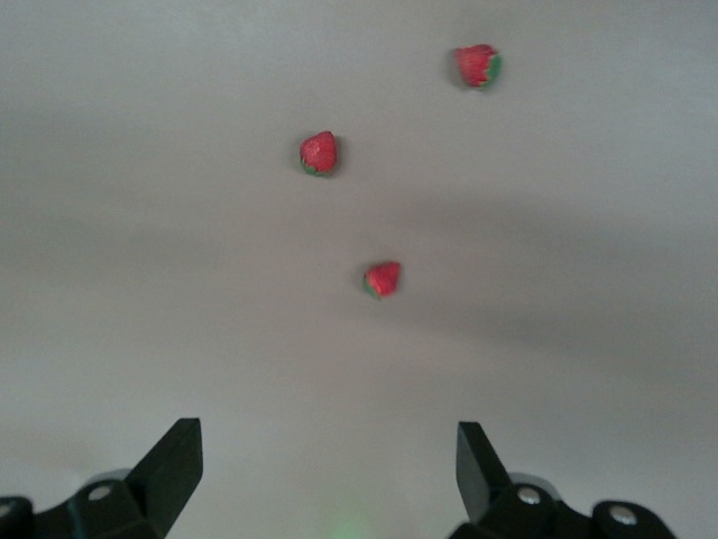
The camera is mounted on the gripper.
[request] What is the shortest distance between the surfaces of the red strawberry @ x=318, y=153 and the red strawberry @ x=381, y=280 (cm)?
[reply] 9.7
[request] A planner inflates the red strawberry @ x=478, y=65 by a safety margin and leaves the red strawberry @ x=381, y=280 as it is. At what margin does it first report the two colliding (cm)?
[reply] 16.3
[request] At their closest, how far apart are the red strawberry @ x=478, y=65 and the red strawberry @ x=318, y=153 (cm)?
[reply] 11.1
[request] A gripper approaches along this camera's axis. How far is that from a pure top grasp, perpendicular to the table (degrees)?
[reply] 22
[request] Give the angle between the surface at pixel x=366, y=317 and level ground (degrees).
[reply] 0
